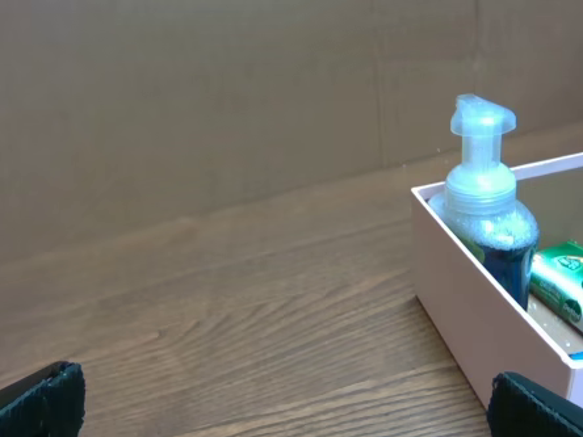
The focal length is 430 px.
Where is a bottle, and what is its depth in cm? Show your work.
Position in the image: (477, 208)
Edge pixels: (437, 213), (515, 197)
Size in the image = sqrt((515 - 437)^2 + (213 - 197)^2) = 80 px
Physical size: about 4.9 cm
Depth = focal length * physical size / size in the image = 430 * 4.9 / 80 = 26.3 cm
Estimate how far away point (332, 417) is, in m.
0.283
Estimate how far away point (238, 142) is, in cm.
57.5
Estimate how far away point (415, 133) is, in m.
0.615
